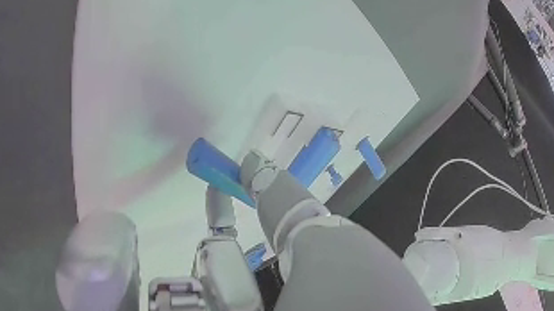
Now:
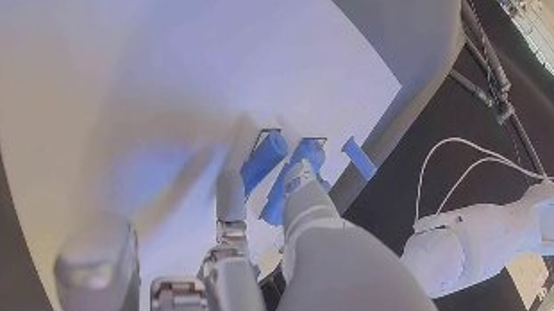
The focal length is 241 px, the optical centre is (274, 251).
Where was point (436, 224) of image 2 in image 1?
[437, 236]
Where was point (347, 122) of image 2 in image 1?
[363, 121]
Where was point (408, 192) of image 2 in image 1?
[414, 202]
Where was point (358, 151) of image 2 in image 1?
[372, 152]
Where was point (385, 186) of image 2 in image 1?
[393, 194]
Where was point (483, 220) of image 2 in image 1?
[481, 241]
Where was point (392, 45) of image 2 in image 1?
[413, 59]
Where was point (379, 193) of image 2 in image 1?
[387, 199]
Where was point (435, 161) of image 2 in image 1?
[443, 178]
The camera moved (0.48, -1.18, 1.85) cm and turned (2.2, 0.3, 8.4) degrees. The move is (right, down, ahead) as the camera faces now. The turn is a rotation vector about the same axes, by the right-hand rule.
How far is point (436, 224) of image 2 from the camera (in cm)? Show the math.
In image 1: (437, 236)
Lens distortion: too large to triangulate
Estimated depth ≈ 34.4 cm
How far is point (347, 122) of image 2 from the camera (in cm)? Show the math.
In image 1: (363, 121)
Lens distortion: too large to triangulate
Estimated depth ≈ 22.4 cm
